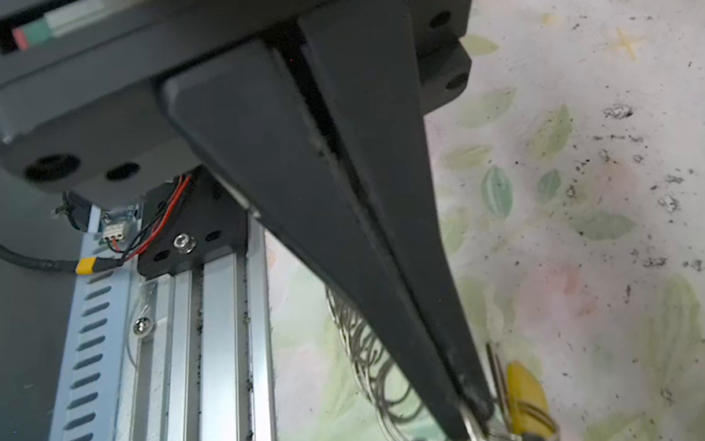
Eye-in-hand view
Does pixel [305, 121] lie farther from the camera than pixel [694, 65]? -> No
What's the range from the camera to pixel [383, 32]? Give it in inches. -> I'd say 3.9 inches.
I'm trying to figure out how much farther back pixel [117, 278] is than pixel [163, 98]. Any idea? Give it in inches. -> by 11.8 inches
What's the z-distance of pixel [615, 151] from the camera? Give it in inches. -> I'd estimate 11.8 inches.
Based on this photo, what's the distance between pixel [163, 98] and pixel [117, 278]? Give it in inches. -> About 12.8 inches.
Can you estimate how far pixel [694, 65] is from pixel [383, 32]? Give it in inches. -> My estimate is 12.1 inches.
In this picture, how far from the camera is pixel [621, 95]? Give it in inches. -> 12.5 inches.
